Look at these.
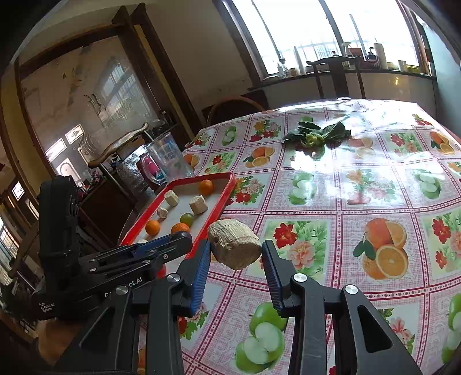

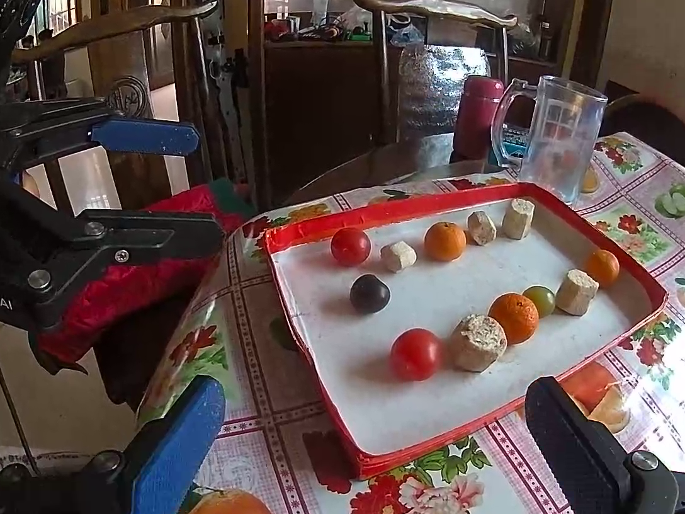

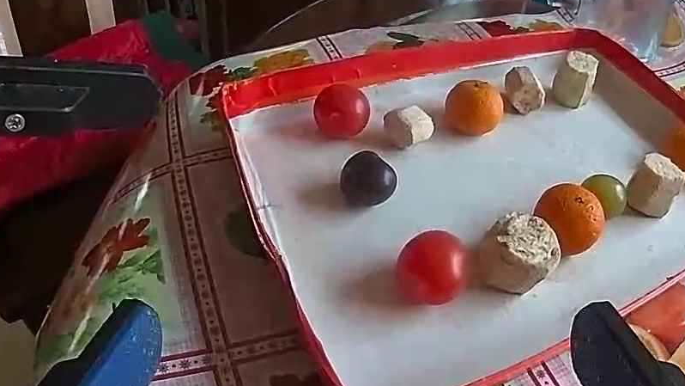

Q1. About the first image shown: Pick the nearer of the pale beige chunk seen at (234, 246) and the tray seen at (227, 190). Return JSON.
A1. {"value": "pale beige chunk"}

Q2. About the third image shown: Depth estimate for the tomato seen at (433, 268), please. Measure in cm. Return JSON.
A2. {"value_cm": 21.1}

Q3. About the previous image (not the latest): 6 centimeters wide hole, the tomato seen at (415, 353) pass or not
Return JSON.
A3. {"value": true}

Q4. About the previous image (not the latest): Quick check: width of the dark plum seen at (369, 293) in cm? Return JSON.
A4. {"value_cm": 2.7}

